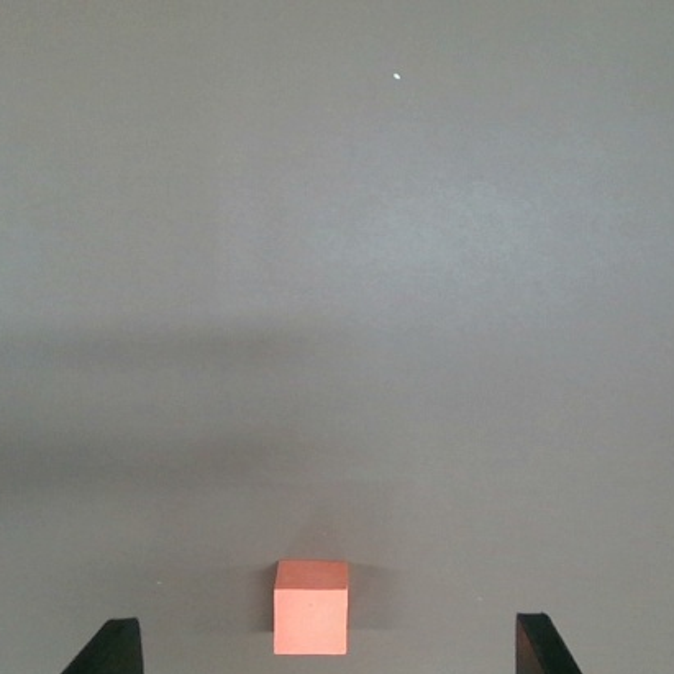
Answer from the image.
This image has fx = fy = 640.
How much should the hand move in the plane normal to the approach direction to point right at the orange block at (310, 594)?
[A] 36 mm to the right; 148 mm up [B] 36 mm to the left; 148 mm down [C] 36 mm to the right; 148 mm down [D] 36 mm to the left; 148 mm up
B
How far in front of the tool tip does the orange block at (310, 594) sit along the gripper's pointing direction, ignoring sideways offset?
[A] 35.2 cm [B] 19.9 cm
A
